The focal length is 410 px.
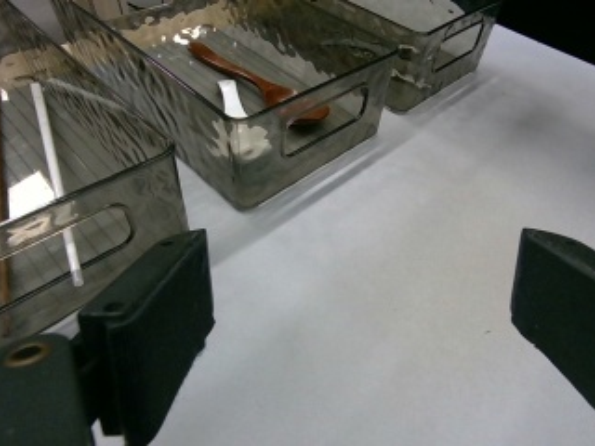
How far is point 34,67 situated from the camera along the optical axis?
0.355 m

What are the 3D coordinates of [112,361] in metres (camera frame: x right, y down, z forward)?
(-0.029, 0.022, 0.065)

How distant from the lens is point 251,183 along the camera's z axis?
0.877 feet

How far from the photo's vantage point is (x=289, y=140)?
0.332 meters

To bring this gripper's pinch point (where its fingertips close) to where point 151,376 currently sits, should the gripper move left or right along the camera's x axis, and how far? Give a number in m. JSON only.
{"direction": "left", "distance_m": 0.044}

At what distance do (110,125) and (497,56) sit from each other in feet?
1.418

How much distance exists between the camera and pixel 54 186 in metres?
0.267

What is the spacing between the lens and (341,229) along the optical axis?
0.277 meters

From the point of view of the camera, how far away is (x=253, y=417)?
0.649 ft

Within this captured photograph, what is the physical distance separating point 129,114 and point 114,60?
0.107m

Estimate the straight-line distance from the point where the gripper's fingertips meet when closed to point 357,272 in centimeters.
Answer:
14.6

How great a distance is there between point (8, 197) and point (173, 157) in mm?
147

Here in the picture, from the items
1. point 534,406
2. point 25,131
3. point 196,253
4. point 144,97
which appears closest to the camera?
point 196,253

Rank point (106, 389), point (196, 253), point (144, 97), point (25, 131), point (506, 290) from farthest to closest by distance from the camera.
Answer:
point (25, 131) → point (144, 97) → point (506, 290) → point (196, 253) → point (106, 389)

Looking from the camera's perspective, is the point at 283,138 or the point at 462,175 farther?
the point at 462,175

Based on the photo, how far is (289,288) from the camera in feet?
0.805

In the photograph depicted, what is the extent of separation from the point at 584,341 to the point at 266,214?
22.6 centimetres

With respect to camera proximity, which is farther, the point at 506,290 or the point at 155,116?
the point at 155,116

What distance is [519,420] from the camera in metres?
0.198

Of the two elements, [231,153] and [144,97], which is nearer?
[231,153]

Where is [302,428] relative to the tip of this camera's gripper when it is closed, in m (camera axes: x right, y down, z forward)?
(-0.017, 0.092, 0.083)

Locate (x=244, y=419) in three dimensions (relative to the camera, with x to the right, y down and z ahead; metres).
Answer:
(-0.025, 0.095, 0.197)

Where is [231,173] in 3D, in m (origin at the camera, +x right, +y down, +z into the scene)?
(-0.041, -0.031, 0.260)

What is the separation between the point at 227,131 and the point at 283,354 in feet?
0.421

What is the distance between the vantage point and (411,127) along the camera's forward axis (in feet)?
1.181

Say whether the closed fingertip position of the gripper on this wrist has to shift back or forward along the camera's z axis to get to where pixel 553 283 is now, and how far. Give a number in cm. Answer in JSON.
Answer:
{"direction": "back", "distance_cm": 3.3}
